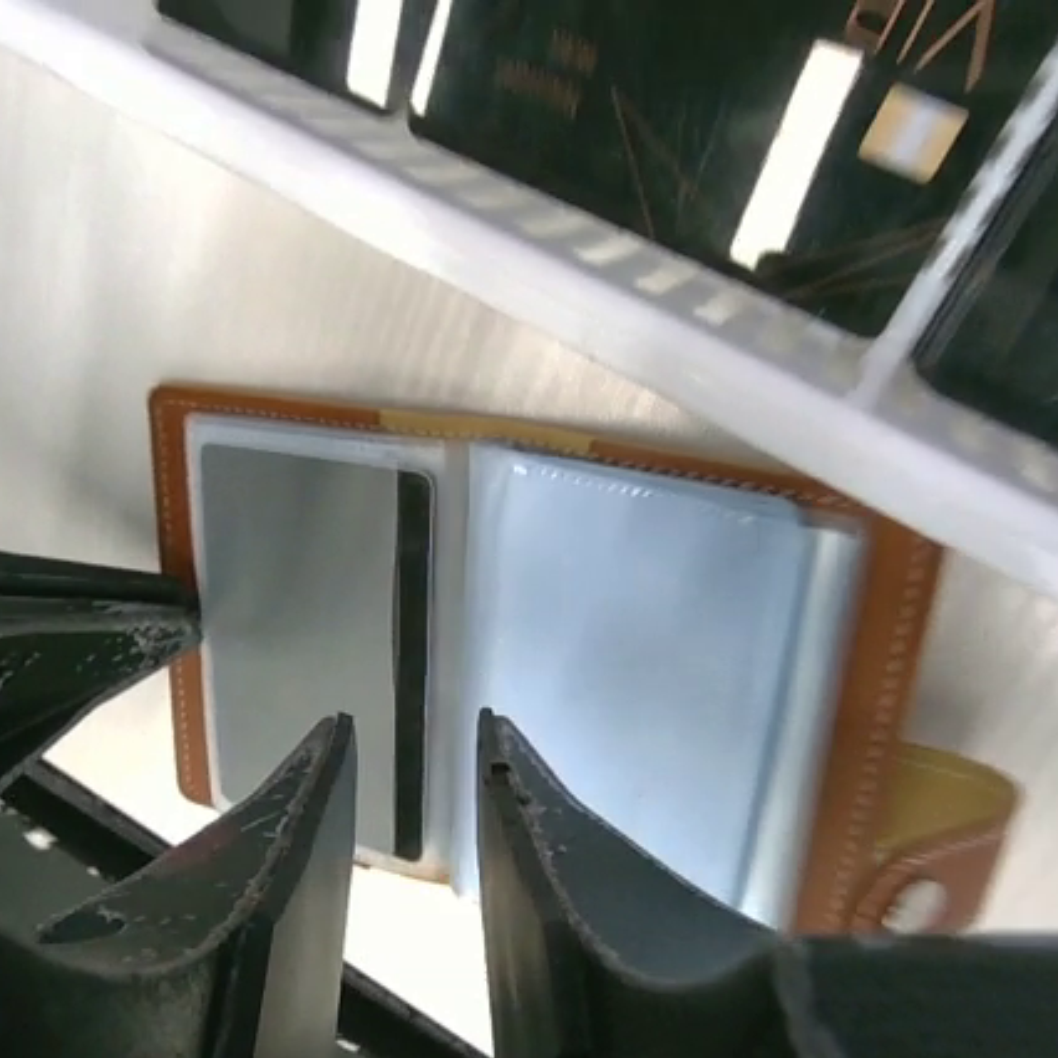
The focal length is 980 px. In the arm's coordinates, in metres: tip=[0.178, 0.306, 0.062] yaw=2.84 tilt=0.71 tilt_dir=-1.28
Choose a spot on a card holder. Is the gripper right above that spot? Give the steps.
Card holder: at (872, 622)
Where the gripper would land: (510, 655)
Error right in the picture ~ 0.061 m
Error up in the picture ~ 0.017 m
Picture right, in the arm's axes = (cos(yaw), sin(yaw)) = (cos(2.84), sin(2.84)) = (-0.955, 0.297)
Picture up, in the arm's axes = (-sin(yaw), cos(yaw)) = (-0.297, -0.955)
Move = error right * picture right + error up * picture up = 0.061 * (-0.955, 0.297) + 0.017 * (-0.297, -0.955) = (-0.063, 0.002) m
New position = tip + move = (0.178, 0.306) + (-0.063, 0.002) = (0.115, 0.308) m
Length of the move = sqrt((-0.063)**2 + 0.002**2) = 0.063 m
Lined up (within 0.02 m)? 0.063 >= 0.02, so no
